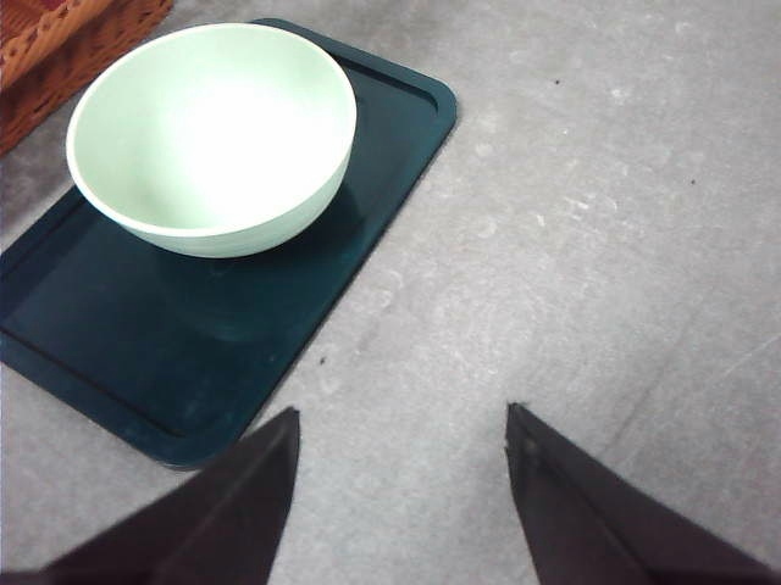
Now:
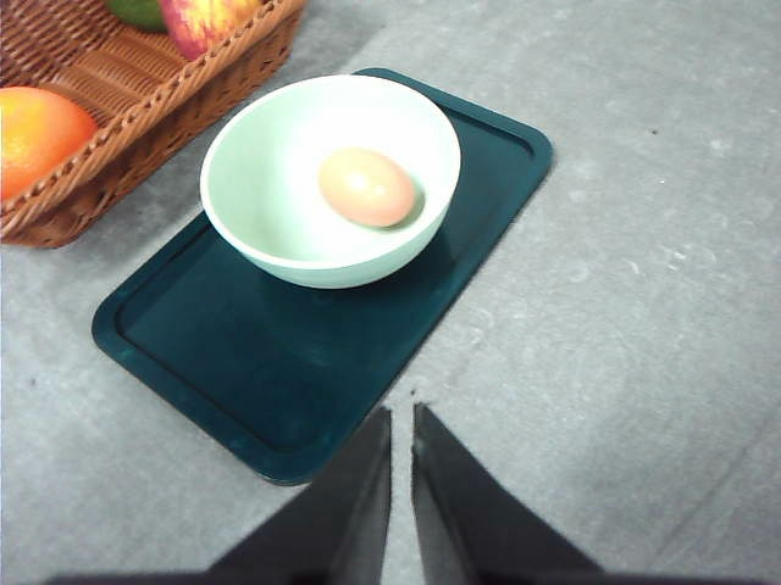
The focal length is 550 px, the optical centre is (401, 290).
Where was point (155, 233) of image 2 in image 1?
[26, 208]
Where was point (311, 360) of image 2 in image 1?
[211, 335]
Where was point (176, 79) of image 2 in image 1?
[33, 31]
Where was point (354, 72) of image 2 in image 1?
[242, 22]
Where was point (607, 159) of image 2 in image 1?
[511, 110]
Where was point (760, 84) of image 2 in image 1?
[658, 31]
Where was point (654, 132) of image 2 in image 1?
[557, 82]
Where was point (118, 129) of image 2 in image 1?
out of view
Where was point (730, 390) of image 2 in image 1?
[632, 334]
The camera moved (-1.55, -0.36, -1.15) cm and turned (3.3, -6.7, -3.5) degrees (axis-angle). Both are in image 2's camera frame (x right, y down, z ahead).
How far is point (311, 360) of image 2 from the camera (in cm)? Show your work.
Same point in image 1: (211, 335)
Lens distortion: small
Without the rotation = (211, 335) rotated by (-3.3, 6.7, 3.5) degrees = (276, 356)
Parallax in x = 276 − 311 = -35 px
Pixels from centre = 276 − 401 = -125 px
Depth = (focal length × move right − pixels from centre × move ahead) ÷ parallax = (550 × (-1.55) − (-125) × (-1.15)) ÷ (-35) = (-852.5 − 143.75) ÷ (-35) = -996.25 ÷ (-35) = 28.5 cm
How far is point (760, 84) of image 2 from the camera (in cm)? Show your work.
Same point in image 1: (658, 31)
Lens distortion: small
Without the rotation = (658, 31) rotated by (-3.3, 6.7, 3.5) degrees = (749, 72)
Parallax in y = 72 − 84 = -12 px
Pixels from centre = 72 − 290 = -218 px
Depth = (focal length × move down − pixels from centre × move ahead) ÷ parallax = (550 × (-0.36) − (-218) × (-1.15)) ÷ (-12) = (-198 − 250.7) ÷ (-12) = -448.7 ÷ (-12) = 37.4 cm
